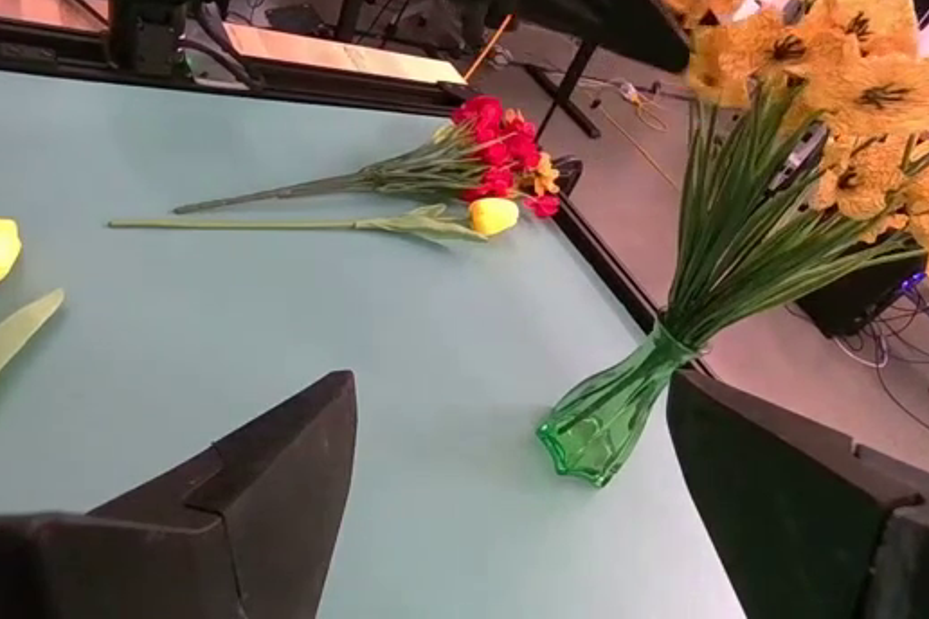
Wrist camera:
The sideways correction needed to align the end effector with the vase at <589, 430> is 6.4 cm right.
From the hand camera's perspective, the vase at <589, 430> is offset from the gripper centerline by 15.2 cm down.
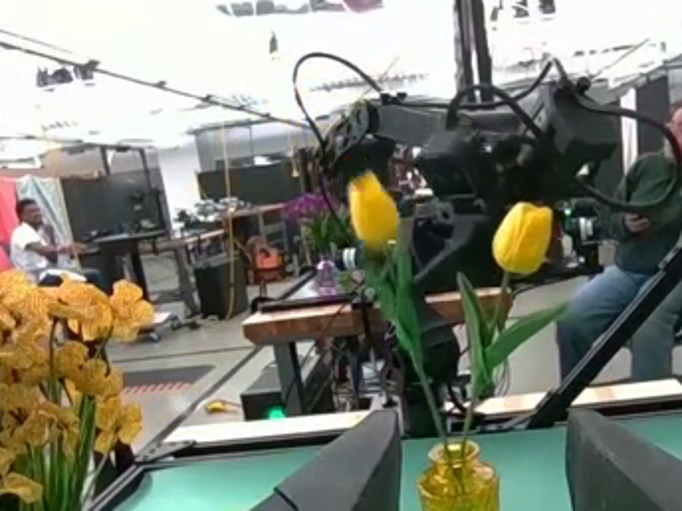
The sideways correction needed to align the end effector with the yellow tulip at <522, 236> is 5.2 cm right.
